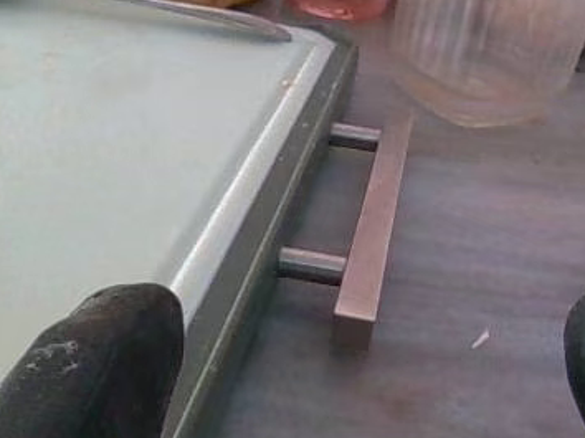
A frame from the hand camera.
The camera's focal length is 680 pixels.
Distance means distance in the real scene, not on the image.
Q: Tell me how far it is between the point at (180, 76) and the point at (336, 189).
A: approximately 77 millimeters
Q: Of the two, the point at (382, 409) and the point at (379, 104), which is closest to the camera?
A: the point at (382, 409)
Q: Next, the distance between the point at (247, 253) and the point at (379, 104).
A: approximately 163 millimeters
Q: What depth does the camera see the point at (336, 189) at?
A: approximately 238 millimeters
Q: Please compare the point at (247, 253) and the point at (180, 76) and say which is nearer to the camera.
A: the point at (247, 253)
